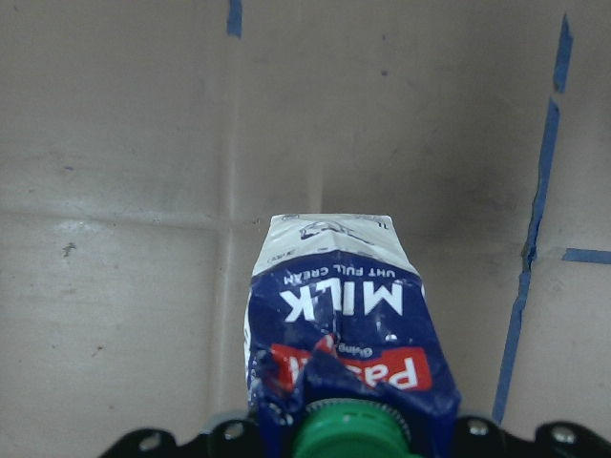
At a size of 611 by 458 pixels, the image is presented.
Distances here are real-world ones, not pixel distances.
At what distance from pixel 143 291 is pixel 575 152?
34.5cm

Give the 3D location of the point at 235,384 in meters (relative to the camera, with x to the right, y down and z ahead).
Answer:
(-0.058, 0.125, 0.361)

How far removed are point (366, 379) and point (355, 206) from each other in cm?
21.2

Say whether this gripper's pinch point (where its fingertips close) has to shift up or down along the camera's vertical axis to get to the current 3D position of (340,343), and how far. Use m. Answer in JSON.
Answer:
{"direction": "up", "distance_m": 0.020}

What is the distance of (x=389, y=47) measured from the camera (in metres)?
0.315

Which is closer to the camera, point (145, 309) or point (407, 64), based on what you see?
point (407, 64)

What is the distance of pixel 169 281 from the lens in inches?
13.54

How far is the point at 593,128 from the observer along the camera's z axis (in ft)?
1.076

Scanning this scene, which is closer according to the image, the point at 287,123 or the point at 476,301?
the point at 287,123

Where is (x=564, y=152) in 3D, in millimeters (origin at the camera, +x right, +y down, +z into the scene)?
(193, -59, 331)

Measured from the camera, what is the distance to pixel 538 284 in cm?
34.9

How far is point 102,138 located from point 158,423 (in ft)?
0.763

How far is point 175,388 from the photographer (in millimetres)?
361

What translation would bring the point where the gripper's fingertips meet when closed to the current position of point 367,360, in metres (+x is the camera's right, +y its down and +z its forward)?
(0.007, -0.017, -0.021)

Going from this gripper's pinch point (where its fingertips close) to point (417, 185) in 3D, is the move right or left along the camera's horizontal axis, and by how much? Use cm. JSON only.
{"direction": "right", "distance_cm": 7.1}

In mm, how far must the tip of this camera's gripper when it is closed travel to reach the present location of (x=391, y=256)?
59

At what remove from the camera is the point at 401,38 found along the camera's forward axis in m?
0.314

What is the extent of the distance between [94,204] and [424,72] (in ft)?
0.859

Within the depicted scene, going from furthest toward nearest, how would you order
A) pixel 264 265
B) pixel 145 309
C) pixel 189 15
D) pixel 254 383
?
1. pixel 145 309
2. pixel 189 15
3. pixel 264 265
4. pixel 254 383

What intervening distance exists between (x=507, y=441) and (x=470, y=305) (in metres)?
0.260

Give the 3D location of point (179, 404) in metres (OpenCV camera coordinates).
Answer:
(-0.105, 0.143, 0.364)

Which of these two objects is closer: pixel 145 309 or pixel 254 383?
pixel 254 383

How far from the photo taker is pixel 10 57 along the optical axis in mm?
311

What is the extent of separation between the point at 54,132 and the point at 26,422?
0.240 metres

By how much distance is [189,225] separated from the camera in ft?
1.102

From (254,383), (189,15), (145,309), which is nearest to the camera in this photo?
(254,383)

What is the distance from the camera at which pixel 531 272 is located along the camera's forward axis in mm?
347
